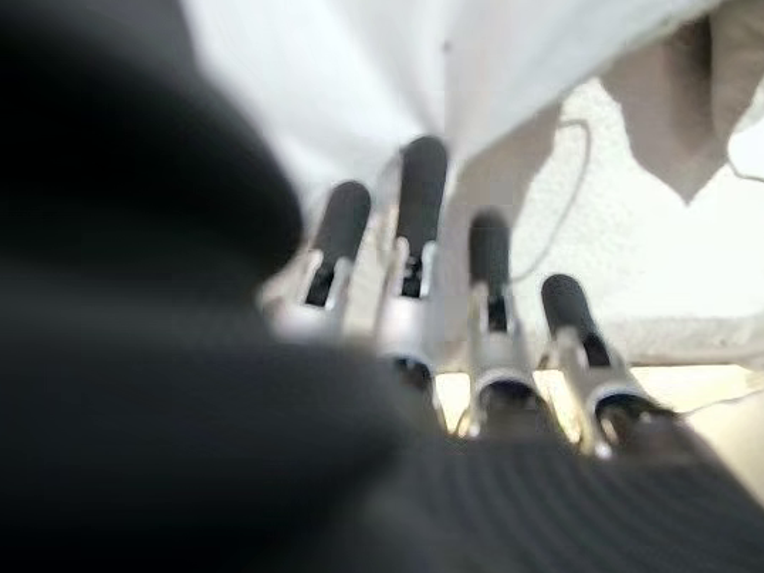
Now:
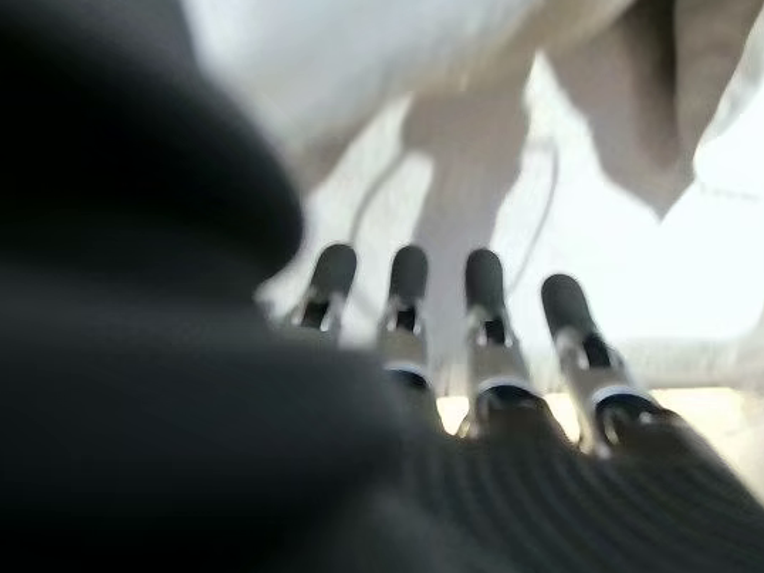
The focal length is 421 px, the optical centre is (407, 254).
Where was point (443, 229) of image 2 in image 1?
[471, 206]
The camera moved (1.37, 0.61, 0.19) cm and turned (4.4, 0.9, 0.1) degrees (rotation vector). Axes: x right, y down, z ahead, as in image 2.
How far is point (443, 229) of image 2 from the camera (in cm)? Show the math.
Match in image 1: (471, 206)
Lens distortion: small
With the camera's turn undone = (471, 206) rotated by (-4.4, -0.9, -0.1) degrees = (464, 238)
Disparity in x = 464 − 443 = 21 px
Pixels from centre = 464 − 407 = 57 px
Depth = (focal length × move right − pixels from centre × move ahead) / disparity = (421 × 1.37 − 57 × 0.19) / 21 = (576.77 − 10.83) / 21 = 565.94 / 21 = 26.9 cm
